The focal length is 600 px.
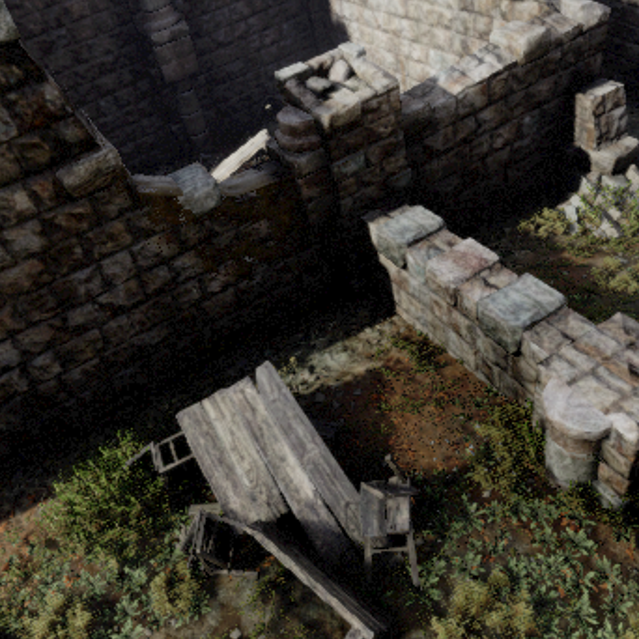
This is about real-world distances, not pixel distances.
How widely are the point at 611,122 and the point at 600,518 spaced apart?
761cm

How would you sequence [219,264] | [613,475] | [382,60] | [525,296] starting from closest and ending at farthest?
[613,475] → [525,296] → [219,264] → [382,60]

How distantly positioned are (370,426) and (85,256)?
14.6 ft

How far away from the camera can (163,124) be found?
55.6 feet

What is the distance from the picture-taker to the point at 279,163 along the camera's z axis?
361 inches

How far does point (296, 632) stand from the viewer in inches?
247

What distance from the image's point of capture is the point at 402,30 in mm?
14162

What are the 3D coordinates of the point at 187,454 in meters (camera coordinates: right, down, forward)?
(-1.86, 1.89, 8.49)

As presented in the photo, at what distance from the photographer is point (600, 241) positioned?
10.3m

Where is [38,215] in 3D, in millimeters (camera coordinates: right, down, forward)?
(-3493, -1300, 7373)

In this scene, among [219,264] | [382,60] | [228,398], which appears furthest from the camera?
[382,60]

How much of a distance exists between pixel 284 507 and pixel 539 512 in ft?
9.55

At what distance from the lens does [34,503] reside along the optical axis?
8516 mm

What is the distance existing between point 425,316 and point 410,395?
1.28m

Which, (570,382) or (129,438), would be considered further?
(129,438)

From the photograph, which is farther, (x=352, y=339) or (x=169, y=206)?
(x=352, y=339)

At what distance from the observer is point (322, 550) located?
691 centimetres

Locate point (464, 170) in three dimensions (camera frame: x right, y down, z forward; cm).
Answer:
(260, -268, 1064)

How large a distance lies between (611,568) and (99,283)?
707cm

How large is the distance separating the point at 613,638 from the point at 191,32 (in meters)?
16.1

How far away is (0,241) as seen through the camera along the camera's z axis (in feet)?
24.0

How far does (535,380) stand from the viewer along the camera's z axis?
7254 mm

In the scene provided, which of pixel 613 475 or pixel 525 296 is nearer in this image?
pixel 613 475
